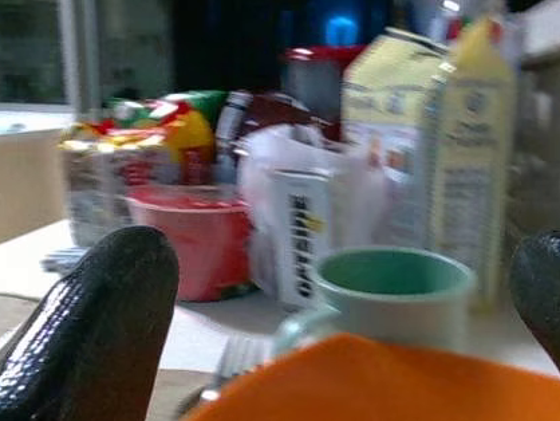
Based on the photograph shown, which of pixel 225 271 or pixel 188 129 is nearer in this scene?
pixel 225 271

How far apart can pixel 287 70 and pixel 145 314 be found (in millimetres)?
539

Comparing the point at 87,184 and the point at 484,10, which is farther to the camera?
the point at 87,184

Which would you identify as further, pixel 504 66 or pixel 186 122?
pixel 186 122

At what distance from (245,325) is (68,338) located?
350 millimetres

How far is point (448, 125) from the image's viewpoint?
0.381 m

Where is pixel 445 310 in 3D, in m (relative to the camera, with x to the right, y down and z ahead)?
(0.076, 0.046, 0.245)

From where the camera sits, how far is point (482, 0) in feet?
1.514

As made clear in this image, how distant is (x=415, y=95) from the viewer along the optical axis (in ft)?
1.279

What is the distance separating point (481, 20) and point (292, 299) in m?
0.245

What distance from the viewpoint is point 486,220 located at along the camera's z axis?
1.335 ft

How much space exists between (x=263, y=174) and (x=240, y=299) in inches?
4.52

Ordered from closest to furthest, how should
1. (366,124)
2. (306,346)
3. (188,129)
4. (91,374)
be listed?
(91,374) → (306,346) → (366,124) → (188,129)

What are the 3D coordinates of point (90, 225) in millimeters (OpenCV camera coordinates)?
(-197, 16, 569)

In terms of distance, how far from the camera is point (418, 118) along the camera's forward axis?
0.384m

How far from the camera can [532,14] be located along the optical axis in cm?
43.0

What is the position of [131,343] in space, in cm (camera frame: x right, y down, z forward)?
(-2.1, 1.9, 7.7)

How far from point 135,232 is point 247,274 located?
36.4 cm

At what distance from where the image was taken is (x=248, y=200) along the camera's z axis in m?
0.419

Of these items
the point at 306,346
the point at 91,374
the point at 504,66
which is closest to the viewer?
the point at 91,374

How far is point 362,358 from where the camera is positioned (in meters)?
0.236

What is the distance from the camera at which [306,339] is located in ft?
0.802

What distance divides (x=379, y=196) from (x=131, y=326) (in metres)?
0.345
